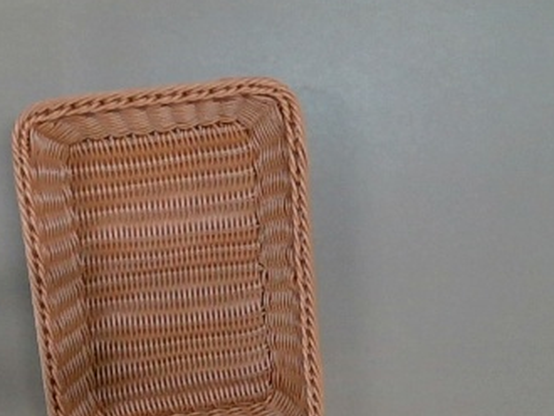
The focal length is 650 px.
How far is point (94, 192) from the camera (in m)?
0.604
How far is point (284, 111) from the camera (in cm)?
54.1
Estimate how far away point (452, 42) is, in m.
0.585
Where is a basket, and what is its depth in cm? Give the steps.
Pixel: (165, 195)
Edges: (33, 295), (310, 265)
Size in pixels = √((310 − 33)² + (295 − 265)²) = 279 px
Actual size ≈ 24.0 cm
Distance from the camera = focal length × actual size / size in pixels = 650 × 24.0 / 279 = 55.9 cm
